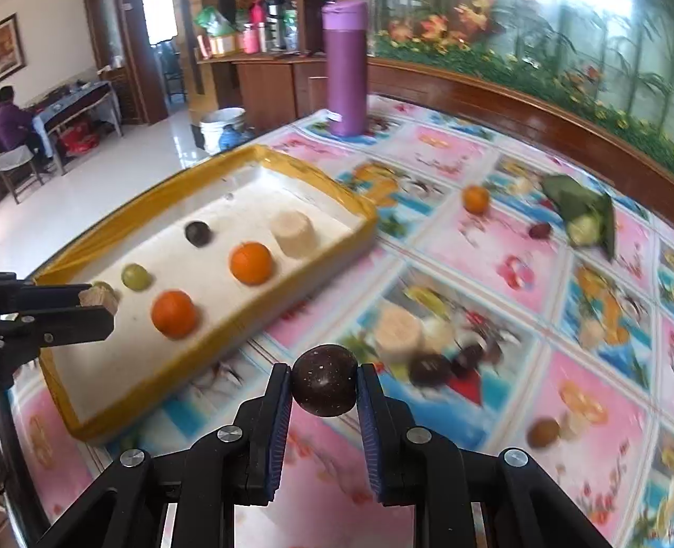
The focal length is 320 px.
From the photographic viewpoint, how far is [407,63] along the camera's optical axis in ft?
3.60

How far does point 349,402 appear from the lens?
0.11 m

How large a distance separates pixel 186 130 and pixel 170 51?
5.839 feet

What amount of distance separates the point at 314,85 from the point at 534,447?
1.54 m

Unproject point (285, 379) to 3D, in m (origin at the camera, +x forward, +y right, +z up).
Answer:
(0.108, -0.018, -0.037)

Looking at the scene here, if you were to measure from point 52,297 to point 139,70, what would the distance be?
377.6cm

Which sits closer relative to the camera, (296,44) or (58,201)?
(296,44)

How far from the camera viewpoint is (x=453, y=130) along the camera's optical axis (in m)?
0.47

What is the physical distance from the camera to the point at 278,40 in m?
1.40

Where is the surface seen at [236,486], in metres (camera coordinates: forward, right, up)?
(0.062, -0.023, -0.050)

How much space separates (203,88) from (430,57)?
155.7 centimetres

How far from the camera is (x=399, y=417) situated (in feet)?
0.29

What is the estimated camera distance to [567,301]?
0.801 feet

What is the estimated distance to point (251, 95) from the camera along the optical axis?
4.910ft

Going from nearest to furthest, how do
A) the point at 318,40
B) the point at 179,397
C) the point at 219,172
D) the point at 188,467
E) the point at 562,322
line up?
the point at 188,467
the point at 179,397
the point at 562,322
the point at 219,172
the point at 318,40

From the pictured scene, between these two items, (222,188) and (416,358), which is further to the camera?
(222,188)

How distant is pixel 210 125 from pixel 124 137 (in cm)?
206.5

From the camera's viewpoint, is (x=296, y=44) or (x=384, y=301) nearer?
(x=384, y=301)

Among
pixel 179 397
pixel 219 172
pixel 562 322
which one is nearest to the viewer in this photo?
pixel 179 397

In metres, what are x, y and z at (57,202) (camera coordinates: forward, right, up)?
(1.957, -2.385, 0.661)

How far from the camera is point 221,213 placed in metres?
0.33

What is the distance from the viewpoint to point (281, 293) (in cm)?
21.7

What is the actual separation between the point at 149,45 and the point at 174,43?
0.93 meters
